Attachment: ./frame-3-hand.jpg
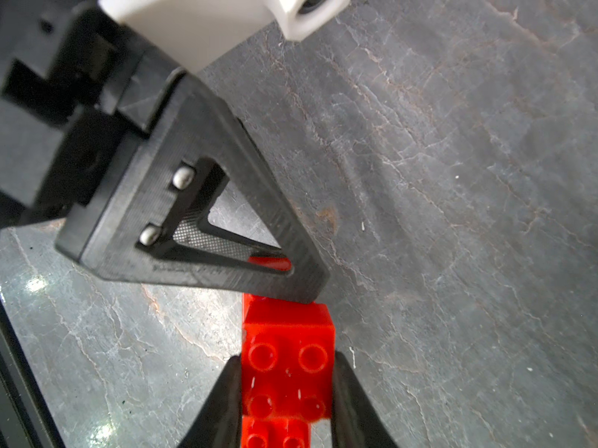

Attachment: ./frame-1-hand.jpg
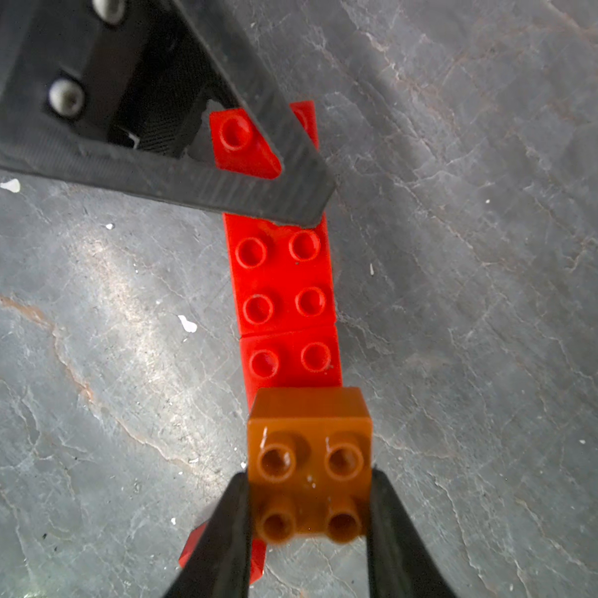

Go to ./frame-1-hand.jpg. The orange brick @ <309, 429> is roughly 3.1 cm across.
